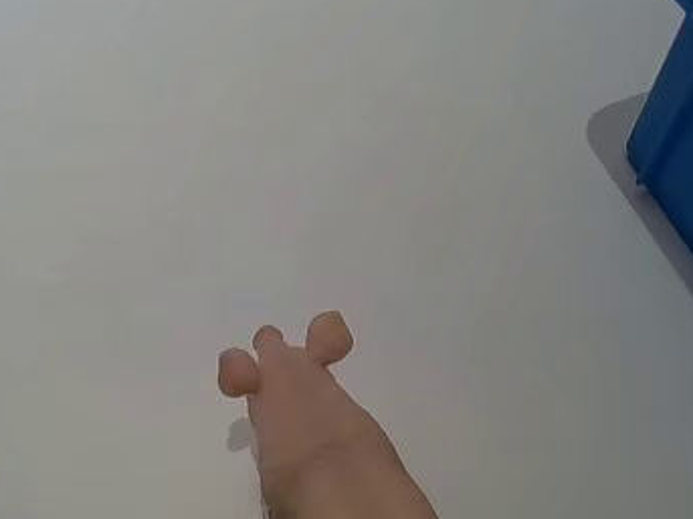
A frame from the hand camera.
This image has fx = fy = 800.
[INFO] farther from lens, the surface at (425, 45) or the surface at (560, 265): the surface at (425, 45)
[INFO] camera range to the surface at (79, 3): 290 millimetres
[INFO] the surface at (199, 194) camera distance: 243 millimetres
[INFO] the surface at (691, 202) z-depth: 232 millimetres
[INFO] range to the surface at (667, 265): 237 millimetres
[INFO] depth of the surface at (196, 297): 223 millimetres
